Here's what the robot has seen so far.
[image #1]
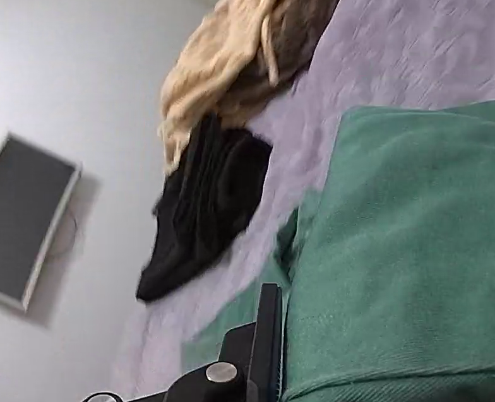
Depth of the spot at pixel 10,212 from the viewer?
It's 1.44 m away.

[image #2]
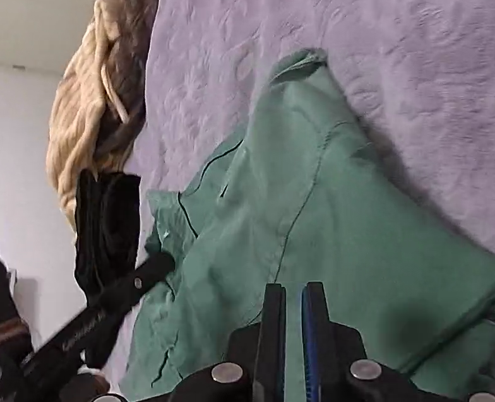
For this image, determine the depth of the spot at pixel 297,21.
It's about 0.26 m away.

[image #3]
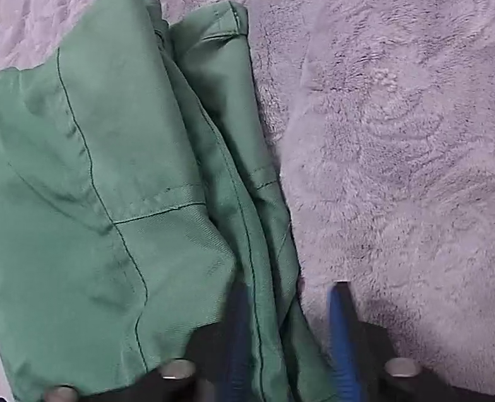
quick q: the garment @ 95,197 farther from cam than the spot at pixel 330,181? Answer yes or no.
Yes

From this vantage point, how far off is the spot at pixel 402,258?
Approximately 0.13 m.

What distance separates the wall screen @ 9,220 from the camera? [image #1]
Approximately 1.43 m.

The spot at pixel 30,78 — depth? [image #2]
Close to 2.46 m.

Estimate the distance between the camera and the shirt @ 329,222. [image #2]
Estimated at 0.18 m.

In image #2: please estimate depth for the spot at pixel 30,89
I'd say 2.39 m.

